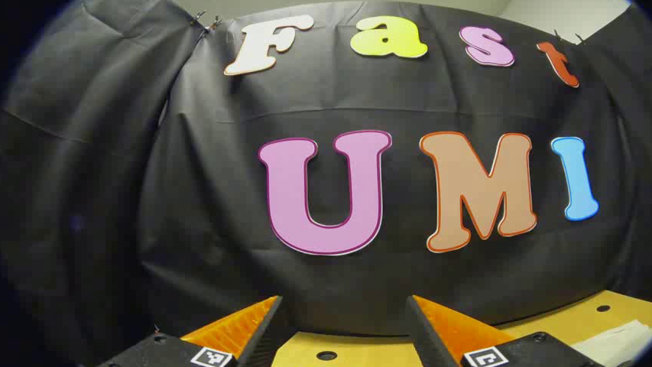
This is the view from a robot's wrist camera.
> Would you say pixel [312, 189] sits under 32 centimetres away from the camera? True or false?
False
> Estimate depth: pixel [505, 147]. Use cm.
48.8
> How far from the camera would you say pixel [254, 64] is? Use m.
0.715
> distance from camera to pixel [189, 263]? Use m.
0.585
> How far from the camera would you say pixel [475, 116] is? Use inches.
20.8
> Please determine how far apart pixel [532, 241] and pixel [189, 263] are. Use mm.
924
